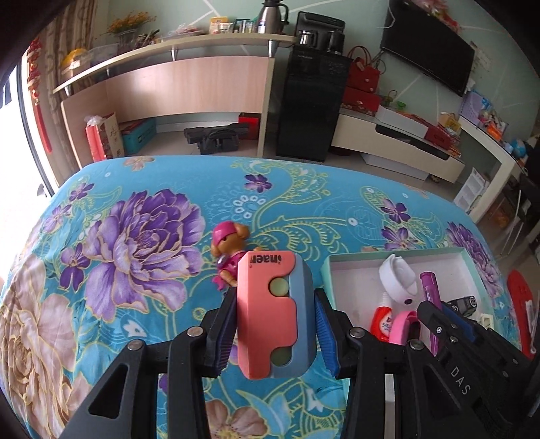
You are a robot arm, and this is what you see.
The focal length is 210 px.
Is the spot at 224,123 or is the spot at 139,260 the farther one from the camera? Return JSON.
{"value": "spot at 224,123"}

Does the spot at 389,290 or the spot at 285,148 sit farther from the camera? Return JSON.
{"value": "spot at 285,148"}

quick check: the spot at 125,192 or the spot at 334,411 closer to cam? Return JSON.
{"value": "spot at 334,411"}

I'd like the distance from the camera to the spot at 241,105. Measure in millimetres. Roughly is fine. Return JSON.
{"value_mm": 1122}

